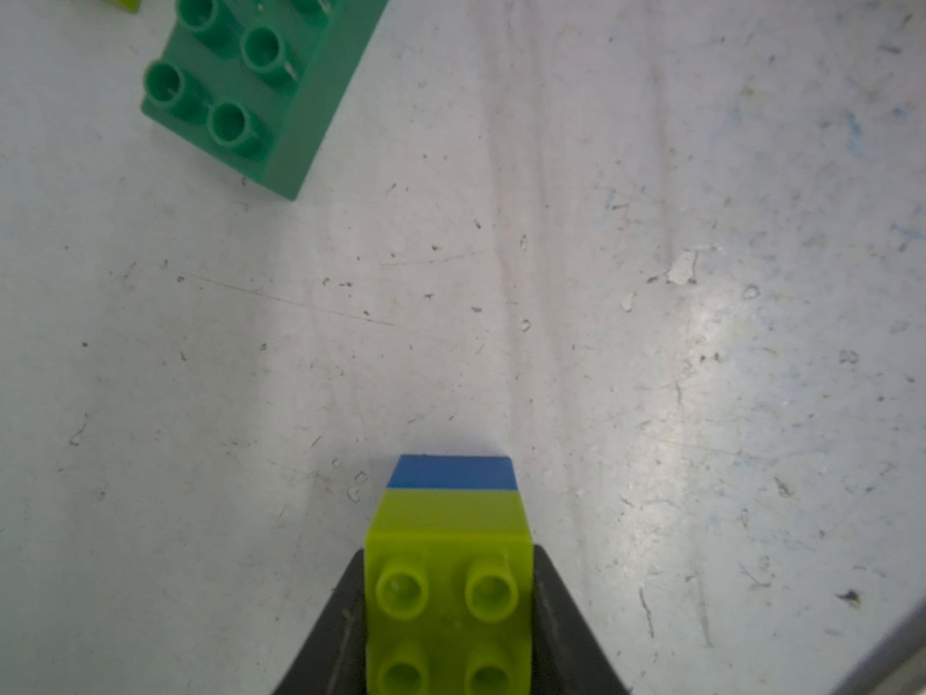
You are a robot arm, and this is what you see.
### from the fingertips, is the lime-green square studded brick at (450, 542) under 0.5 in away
No.

